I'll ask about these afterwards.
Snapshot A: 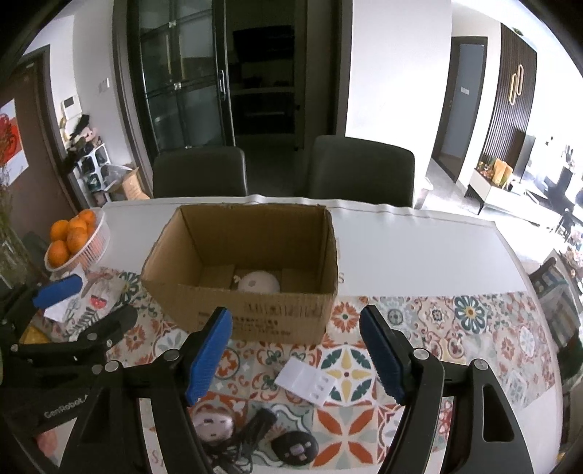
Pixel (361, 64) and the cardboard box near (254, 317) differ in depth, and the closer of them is the cardboard box near (254, 317).
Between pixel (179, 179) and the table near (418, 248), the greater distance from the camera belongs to pixel (179, 179).
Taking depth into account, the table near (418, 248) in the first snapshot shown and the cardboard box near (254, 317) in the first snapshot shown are 41 cm apart.
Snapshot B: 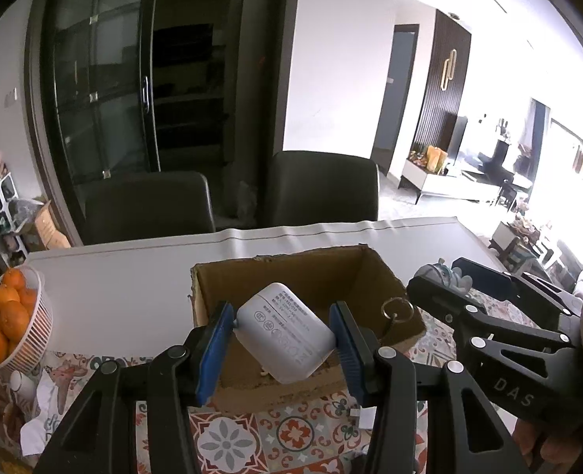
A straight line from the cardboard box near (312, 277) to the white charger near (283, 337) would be 23 cm long.
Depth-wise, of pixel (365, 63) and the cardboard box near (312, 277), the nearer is the cardboard box near (312, 277).
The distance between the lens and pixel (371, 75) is 113 cm.
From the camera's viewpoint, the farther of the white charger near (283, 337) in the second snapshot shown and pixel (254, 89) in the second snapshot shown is pixel (254, 89) in the second snapshot shown.
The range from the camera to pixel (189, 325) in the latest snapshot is 35 cm.
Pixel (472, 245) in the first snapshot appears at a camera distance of 48 cm.
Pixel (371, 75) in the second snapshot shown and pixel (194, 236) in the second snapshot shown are 133 cm apart.
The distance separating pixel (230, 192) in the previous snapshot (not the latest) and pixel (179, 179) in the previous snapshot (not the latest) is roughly 20 cm.
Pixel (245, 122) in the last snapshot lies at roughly 137 cm from the camera.
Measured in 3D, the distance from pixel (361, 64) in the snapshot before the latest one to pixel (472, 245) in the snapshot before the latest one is 108 cm.
